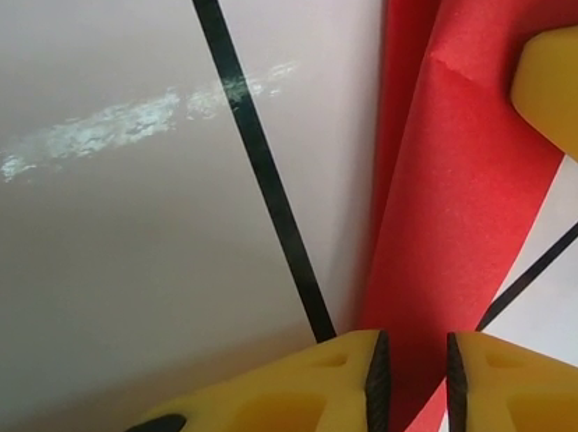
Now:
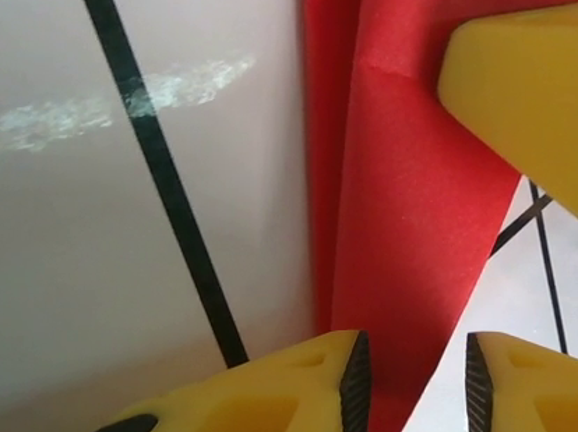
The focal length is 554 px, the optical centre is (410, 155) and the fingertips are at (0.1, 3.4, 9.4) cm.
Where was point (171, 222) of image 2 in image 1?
[272, 220]
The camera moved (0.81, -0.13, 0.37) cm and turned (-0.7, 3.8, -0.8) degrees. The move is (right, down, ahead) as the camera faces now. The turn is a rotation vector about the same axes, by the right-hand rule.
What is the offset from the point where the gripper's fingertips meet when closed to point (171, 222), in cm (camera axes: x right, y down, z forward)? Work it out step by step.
Match in image 1: (272, 220)
Lens distortion: small
Without the rotation = (272, 220) rotated by (0.7, -3.8, 0.8) degrees = (232, 212)
Parallax in x = 232 - 171 = 61 px
Pixels from centre = 232 - 410 = -178 px
Depth = (focal length * move right - pixels from centre * move ahead) / parallax = (554 * 0.81 - (-178) * 0.37) / 61 = (448.74 - (-65.86)) / 61 = 514.6 / 61 = 8.4 cm
Right of the camera = (x - centre x) * depth / focal length = (171 - 410) * 8.4 / 554 = -3.6 cm
Down from the camera = (y - centre y) * depth / focal length = (222 - 155) * 8.4 / 554 = 1.0 cm
Offset = (right, down, depth) - fingertips = (-3.6, 1.0, 8.4) - (0.1, 3.4, 9.4) = (-3.7, -2.4, -1.0) cm
Between the fingers? no
